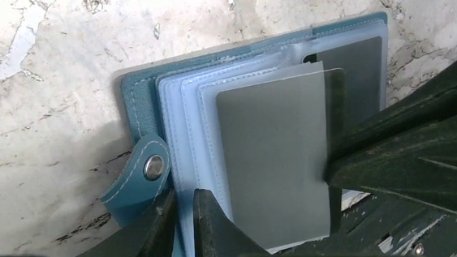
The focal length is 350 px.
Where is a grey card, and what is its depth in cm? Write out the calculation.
Location: (273, 112)
Edges: (226, 169), (327, 156)
Span in the image = √((327 - 226)² + (169 - 156)²) = 102 px
Real span ≈ 4.5 cm
Depth = focal length · real span / span in the image = 350 · 4.5 / 102 = 15.4 cm
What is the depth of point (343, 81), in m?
0.144
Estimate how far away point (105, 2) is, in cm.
12.2
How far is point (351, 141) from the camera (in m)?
0.155
